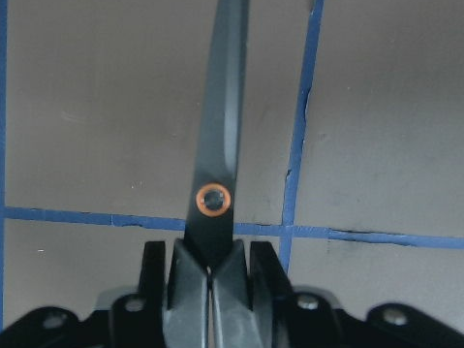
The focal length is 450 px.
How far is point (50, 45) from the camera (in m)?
0.345
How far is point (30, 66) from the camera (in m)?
0.348
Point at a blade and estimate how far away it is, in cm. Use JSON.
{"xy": [211, 205], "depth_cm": 14.0}
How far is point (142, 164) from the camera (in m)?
0.366
